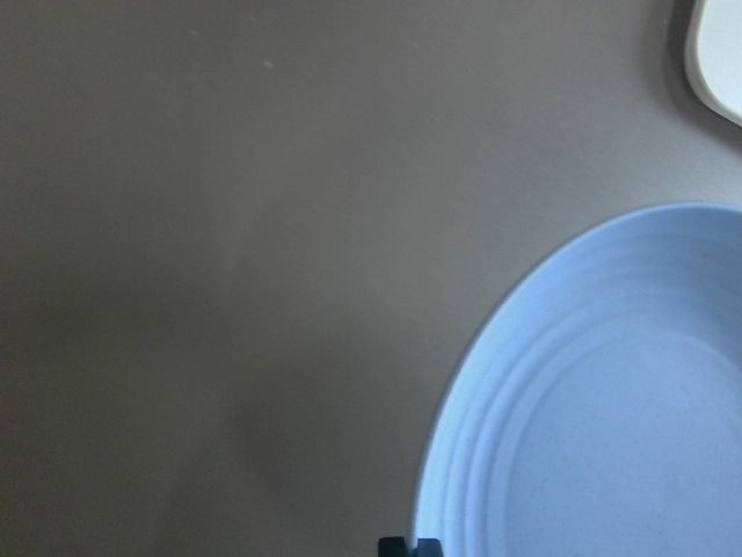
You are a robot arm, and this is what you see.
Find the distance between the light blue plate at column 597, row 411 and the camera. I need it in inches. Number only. 7.6
